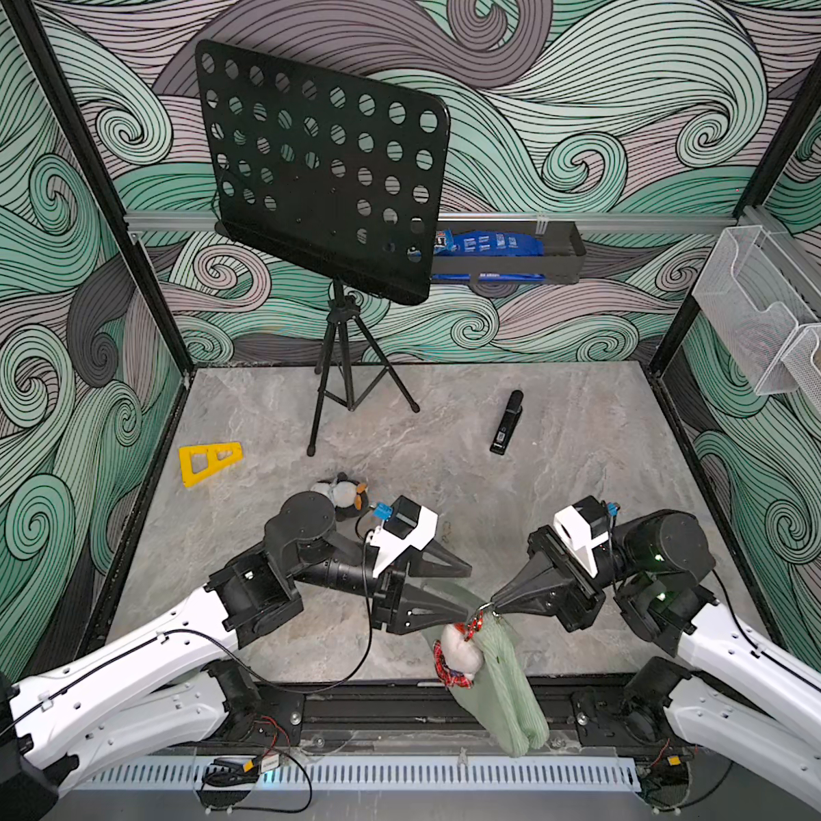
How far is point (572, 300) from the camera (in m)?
1.13
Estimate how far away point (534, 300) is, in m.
1.14
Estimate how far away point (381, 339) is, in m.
1.21
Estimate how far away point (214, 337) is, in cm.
121.7
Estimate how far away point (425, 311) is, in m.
1.16
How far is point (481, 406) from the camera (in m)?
1.15
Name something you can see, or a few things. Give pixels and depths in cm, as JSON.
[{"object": "yellow plastic triangle frame", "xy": [201, 462], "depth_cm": 103.7}, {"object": "black stapler", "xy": [514, 406], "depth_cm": 108.6}]
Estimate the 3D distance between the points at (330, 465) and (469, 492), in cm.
29.5
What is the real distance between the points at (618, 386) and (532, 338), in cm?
23.3
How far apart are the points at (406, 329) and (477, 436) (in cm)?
31.3
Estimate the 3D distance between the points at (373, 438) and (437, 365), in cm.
28.5
